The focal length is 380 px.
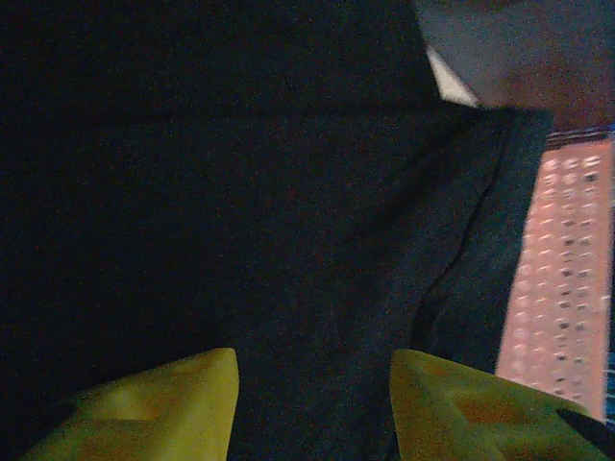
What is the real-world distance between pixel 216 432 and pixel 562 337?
348 millimetres

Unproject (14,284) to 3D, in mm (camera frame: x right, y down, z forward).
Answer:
(-54, 10, 68)

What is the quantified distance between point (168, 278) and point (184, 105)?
0.042 m

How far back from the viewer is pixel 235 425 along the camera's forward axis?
106mm

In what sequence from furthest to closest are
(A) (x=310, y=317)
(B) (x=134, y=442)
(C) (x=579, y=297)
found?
(C) (x=579, y=297) > (A) (x=310, y=317) > (B) (x=134, y=442)

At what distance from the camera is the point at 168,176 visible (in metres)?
0.089

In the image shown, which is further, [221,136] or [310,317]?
[310,317]

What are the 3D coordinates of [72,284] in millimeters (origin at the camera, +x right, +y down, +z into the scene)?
(-47, 11, 75)

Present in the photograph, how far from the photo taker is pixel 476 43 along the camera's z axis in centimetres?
20.4

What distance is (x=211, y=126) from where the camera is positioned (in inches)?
3.81

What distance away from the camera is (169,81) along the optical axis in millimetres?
88

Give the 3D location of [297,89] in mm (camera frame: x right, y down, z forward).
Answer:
(-3, -45, 120)

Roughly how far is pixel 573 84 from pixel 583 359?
22.2 centimetres

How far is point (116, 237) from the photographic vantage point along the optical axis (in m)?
0.081

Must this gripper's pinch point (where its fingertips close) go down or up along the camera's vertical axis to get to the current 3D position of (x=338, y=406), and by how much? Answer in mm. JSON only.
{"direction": "down", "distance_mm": 31}

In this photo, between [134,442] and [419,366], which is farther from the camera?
[419,366]

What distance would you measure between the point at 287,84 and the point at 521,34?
0.152 m

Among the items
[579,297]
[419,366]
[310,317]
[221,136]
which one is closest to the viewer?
[419,366]

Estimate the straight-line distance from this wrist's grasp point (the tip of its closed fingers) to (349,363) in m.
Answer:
0.048

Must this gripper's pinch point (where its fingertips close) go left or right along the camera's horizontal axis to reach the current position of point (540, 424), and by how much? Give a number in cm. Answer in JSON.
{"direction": "right", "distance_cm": 3.5}

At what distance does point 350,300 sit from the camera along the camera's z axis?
0.453 ft

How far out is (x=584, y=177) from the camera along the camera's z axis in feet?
1.106

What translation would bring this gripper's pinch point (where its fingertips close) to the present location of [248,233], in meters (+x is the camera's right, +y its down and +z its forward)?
(-0.018, -0.033, 0.014)

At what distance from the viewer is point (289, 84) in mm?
118

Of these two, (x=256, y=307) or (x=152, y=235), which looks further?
(x=256, y=307)

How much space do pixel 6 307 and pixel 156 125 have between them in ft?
0.154

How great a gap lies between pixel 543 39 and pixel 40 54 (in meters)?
0.229
